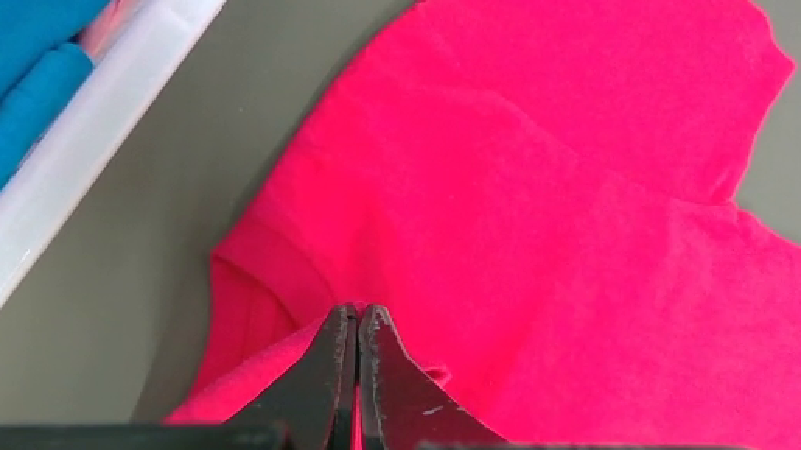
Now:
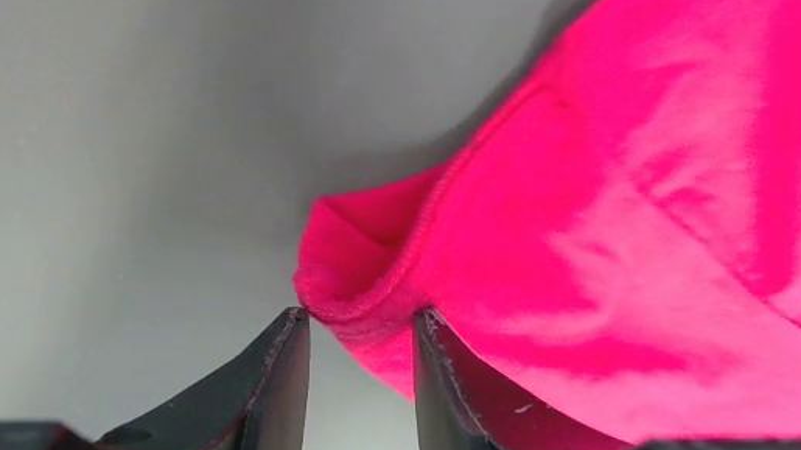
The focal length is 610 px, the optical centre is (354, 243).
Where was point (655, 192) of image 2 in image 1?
out of view
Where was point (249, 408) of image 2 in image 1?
on the gripper
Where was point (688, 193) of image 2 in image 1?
out of view
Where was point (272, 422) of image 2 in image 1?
on the gripper
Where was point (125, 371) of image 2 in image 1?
out of view
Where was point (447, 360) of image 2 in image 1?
on the gripper
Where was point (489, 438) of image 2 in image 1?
on the gripper
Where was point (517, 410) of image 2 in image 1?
on the gripper
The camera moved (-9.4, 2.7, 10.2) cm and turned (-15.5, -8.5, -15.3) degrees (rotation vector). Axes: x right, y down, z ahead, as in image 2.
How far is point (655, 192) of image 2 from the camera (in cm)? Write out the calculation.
Match in image 1: out of view, so can't triangulate
Estimated depth ≈ 16.8 cm
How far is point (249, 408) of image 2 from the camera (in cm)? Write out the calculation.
Match in image 1: it moves with the camera, so can't triangulate
Estimated depth ≈ 8.4 cm
